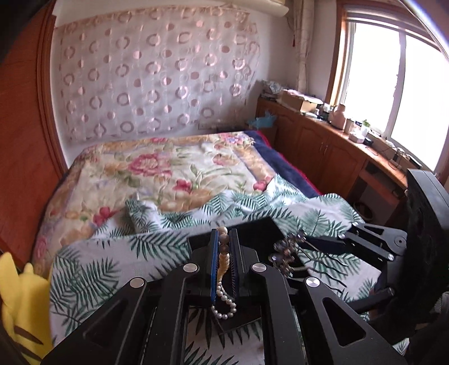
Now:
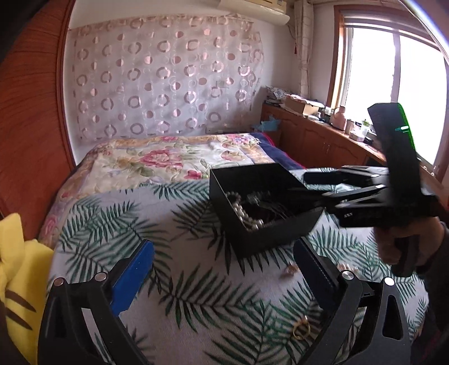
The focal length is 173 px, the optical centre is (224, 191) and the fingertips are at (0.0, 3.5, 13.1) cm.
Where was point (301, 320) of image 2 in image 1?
out of view
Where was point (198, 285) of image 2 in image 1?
[179, 359]
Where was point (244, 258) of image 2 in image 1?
[224, 333]
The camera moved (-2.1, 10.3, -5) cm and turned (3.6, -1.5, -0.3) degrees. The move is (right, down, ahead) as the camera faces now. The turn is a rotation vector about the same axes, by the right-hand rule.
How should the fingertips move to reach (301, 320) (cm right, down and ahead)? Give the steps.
In image 1: out of view, so can't triangulate
Estimated depth ≈ 13.3 cm
Right of the camera ≈ 8.3 cm
Down from the camera ≈ 14.0 cm
From the fingertips = (right, down, depth) − fingertips = (8.3, 14.0, 13.3) − (0.0, 3.5, 13.1) = (8.3, 10.5, 0.2) cm
Between the fingers? no
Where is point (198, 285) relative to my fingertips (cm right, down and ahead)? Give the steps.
In image 1: (179, 359)
Lens distortion: too large to triangulate
Estimated depth ≈ 16.7 cm
Right of the camera ≈ -2.8 cm
Down from the camera ≈ 10.3 cm
From the fingertips = (right, down, depth) − fingertips = (-2.8, 10.3, 16.7) − (0.0, 3.5, 13.1) = (-2.8, 6.8, 3.6) cm
Between the fingers? no
